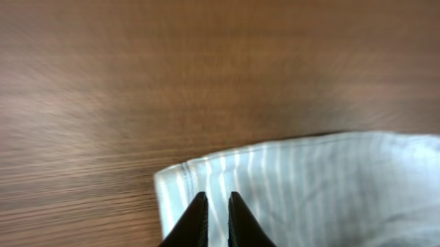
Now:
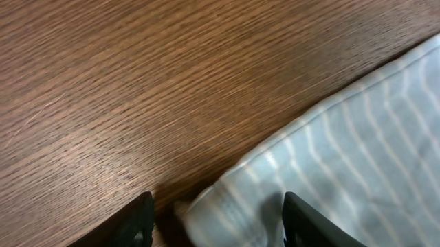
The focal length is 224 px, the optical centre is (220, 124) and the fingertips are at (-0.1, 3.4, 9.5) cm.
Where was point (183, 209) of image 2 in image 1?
[155, 172]
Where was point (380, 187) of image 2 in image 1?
[279, 207]
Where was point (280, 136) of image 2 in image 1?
[234, 151]
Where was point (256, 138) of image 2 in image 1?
[219, 147]
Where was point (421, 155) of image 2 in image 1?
[309, 198]
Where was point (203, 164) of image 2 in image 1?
[180, 149]
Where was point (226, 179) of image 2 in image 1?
[191, 163]
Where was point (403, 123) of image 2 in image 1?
[307, 175]
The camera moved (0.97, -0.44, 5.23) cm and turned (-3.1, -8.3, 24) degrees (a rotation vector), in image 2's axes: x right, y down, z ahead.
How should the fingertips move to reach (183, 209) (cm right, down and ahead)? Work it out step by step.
Same point in image 1: (155, 172)
Lens distortion: small
Corrected for the turn = (155, 172) rotated by (3.1, 8.3, -24) degrees = (210, 174)
Shift in y = 174 - 209 = -35 px
Pixels from centre = 174 - 124 = 50 px
Depth = (focal length * move down - pixels from centre * move ahead) / shift = (224 * (-0.44) - 50 * 5.23) / (-35) = (-98.56 - 261.5) / (-35) = -360.06 / (-35) = 10.3 cm
Right of the camera = (x - centre x) * depth / focal length = (183 - 220) * 10.3 / 224 = -1.7 cm
Down from the camera = (y - centre y) * depth / focal length = (209 - 124) * 10.3 / 224 = 3.9 cm
From the fingertips = (right, down, depth) - fingertips = (-1.7, 3.9, 10.3) - (-0.1, 3.4, 9.5) = (-1.6, 0.5, 0.8) cm
Is that point where the fingertips would close? yes
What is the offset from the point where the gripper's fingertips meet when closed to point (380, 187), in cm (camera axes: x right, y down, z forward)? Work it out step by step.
Same point in image 1: (279, 207)
Lens distortion: small
Corrected for the turn = (279, 207) rotated by (3.1, 8.3, -24) degrees = (341, 159)
Shift in x = 341 - 380 = -39 px
Pixels from centre = 341 - 220 = 121 px
Depth = (focal length * move right - pixels from centre * move ahead) / shift = (224 * 0.97 - 121 * 5.23) / (-39) = (217.28 - 632.83) / (-39) = -415.55 / (-39) = 10.7 cm
Right of the camera = (x - centre x) * depth / focal length = (380 - 220) * 10.7 / 224 = 7.6 cm
Down from the camera = (y - centre y) * depth / focal length = (187 - 124) * 10.7 / 224 = 3.0 cm
From the fingertips = (right, down, depth) - fingertips = (7.6, 3.0, 10.7) - (-0.1, 3.4, 9.5) = (7.7, -0.4, 1.2) cm
Is that point where the fingertips would close? no
